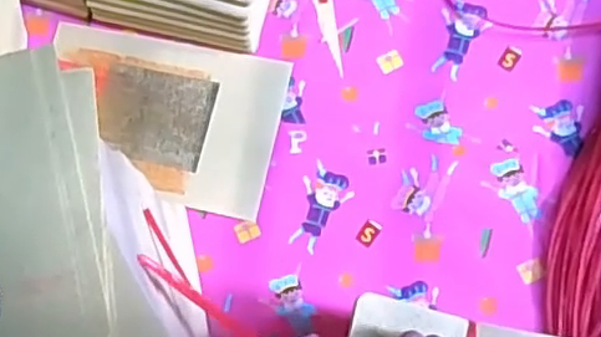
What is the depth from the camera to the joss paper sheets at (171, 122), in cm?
67.5
